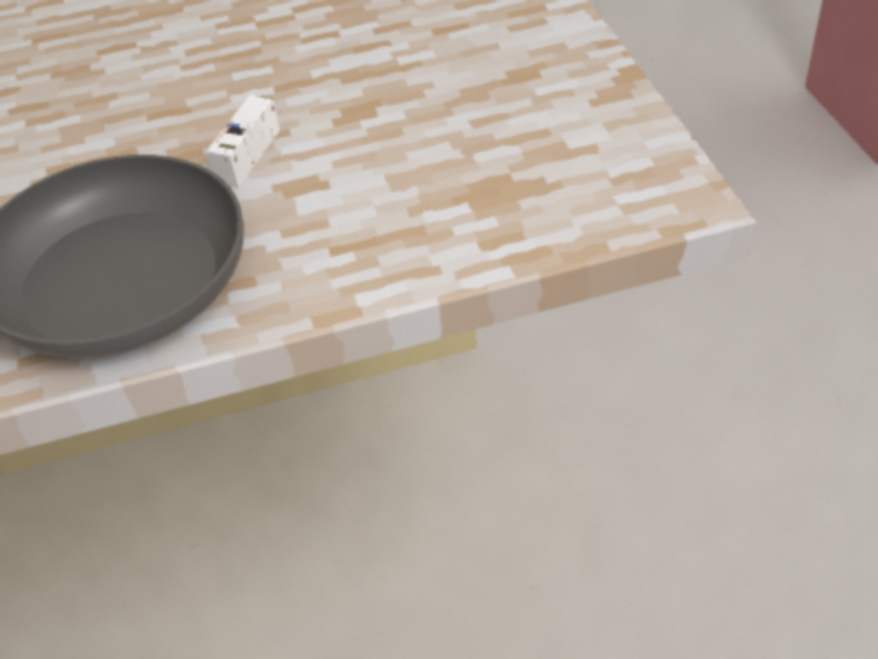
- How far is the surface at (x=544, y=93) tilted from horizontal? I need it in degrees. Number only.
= 0
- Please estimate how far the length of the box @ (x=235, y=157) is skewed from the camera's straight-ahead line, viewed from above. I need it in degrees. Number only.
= 24
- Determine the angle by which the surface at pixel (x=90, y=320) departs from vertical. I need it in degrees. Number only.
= 90
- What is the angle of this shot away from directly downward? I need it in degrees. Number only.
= 43
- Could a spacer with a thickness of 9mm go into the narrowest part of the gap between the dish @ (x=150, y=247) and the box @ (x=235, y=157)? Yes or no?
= Yes
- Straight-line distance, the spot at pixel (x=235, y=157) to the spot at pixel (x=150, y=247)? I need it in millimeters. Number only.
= 75
